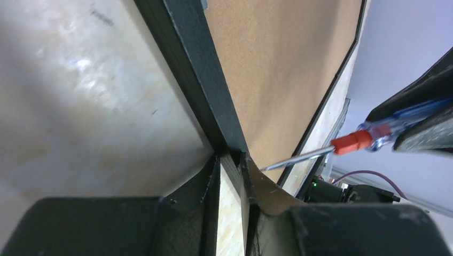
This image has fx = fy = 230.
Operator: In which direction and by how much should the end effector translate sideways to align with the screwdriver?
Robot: 0.095 metres right
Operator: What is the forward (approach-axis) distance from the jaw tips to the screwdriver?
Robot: about 0.012 metres
